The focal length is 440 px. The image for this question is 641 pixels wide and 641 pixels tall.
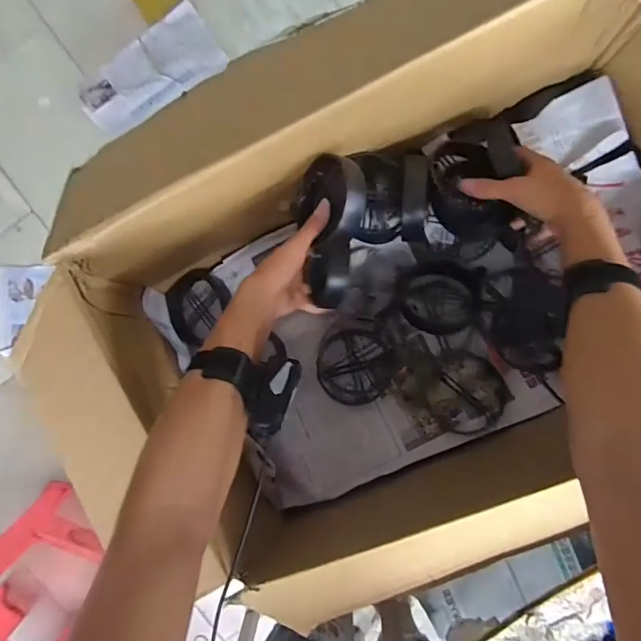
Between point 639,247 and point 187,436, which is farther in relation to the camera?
point 639,247

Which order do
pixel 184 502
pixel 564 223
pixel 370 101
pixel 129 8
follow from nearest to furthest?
pixel 184 502 < pixel 564 223 < pixel 370 101 < pixel 129 8

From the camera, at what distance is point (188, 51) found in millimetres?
1094

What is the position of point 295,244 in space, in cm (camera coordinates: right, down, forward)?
(-2.6, -8.2, 48.4)

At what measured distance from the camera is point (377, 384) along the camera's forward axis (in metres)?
0.593

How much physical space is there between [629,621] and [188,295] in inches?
23.55

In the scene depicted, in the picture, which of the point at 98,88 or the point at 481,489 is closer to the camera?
the point at 481,489

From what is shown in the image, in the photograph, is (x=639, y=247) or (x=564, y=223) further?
(x=639, y=247)

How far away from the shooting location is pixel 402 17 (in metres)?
0.511

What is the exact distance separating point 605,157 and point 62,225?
0.644 m

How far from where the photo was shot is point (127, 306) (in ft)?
2.002

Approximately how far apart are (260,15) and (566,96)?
0.848 meters

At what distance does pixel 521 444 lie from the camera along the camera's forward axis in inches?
20.01

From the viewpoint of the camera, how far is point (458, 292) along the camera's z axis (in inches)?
21.91

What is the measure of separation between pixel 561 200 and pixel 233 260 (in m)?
0.414

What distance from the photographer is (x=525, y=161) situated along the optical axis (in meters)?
0.464

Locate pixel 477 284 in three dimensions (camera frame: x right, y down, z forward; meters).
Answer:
(0.201, -0.045, 0.553)

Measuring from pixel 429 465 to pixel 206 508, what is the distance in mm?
317

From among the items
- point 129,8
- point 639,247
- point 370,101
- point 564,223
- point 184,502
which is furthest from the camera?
point 129,8

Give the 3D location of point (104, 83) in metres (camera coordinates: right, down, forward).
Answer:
(-0.511, -0.562, 1.102)

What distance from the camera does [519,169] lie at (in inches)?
18.32

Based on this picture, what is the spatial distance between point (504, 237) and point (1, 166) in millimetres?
1206

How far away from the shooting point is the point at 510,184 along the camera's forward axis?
1.440 ft
